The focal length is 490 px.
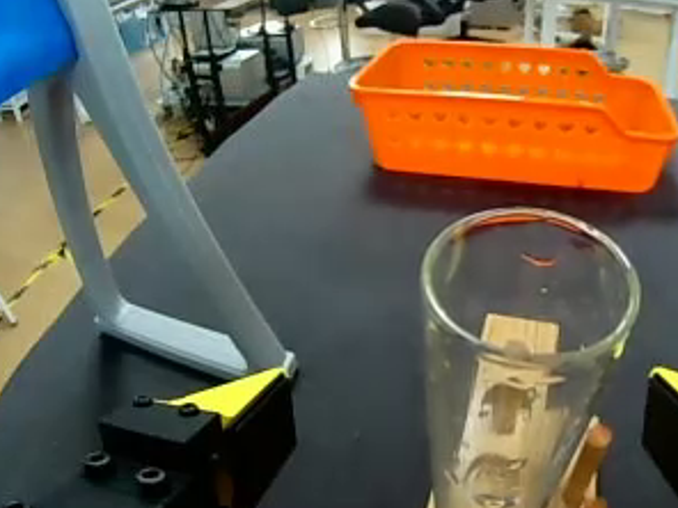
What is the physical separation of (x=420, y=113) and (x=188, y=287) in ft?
0.78

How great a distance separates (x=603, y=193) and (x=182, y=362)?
368 mm

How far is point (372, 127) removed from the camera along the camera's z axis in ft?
1.39

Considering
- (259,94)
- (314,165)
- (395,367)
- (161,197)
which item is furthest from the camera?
(259,94)

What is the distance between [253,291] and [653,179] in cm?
34.8

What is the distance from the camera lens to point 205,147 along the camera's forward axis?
7.528ft

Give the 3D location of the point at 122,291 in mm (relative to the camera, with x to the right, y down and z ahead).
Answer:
(-182, 35, 376)

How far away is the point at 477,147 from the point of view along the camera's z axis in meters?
0.40

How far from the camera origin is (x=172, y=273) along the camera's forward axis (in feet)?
1.26

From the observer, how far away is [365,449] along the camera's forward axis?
0.25 meters

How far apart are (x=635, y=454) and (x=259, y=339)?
8.33 inches

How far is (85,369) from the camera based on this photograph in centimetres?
31.5

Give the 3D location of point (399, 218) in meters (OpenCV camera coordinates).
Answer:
(0.050, -0.029, 0.397)

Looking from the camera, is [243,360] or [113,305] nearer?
[243,360]

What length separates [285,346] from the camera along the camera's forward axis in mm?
312

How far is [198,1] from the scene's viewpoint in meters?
1.74

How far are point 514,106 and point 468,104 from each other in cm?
3.8

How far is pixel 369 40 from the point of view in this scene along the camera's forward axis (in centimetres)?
318.3

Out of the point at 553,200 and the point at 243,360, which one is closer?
the point at 243,360

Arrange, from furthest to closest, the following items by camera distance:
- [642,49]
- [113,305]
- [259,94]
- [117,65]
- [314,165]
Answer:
[642,49] → [259,94] → [314,165] → [113,305] → [117,65]

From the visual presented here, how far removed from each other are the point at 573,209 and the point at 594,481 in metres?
0.25

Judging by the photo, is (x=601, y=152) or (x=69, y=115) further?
(x=601, y=152)

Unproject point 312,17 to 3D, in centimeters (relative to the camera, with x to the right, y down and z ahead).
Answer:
(-33.1, -213.5, 409.5)
